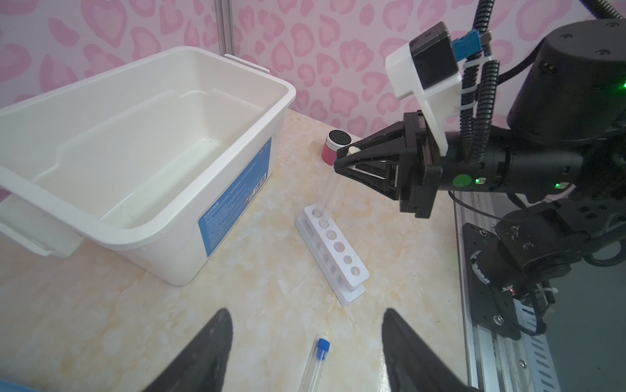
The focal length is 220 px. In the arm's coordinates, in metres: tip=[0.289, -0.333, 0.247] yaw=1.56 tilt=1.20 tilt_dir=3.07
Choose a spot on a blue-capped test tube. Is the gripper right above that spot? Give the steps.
Blue-capped test tube: at (320, 349)
Where the gripper would land: (273, 378)
Error right in the image: about 0.059 m
Error up in the image: about 0.028 m
Image right, in the arm's axes = (cos(yaw), sin(yaw)) = (cos(1.56), sin(1.56)) = (0.011, 1.000)
Image up, in the arm's axes = (-sin(yaw), cos(yaw)) = (-1.000, 0.011)
Move = error right * image right + error up * image up = 0.059 * (0.011, 1.000) + 0.028 * (-1.000, 0.011) = (-0.027, 0.059) m
New position = tip + move = (0.289, -0.333) + (-0.027, 0.059) = (0.262, -0.274) m
Distance to move = sqrt((-0.027)^2 + 0.059^2) = 0.065 m
Lined up (within 0.02 m)? 0.065 >= 0.02, so no
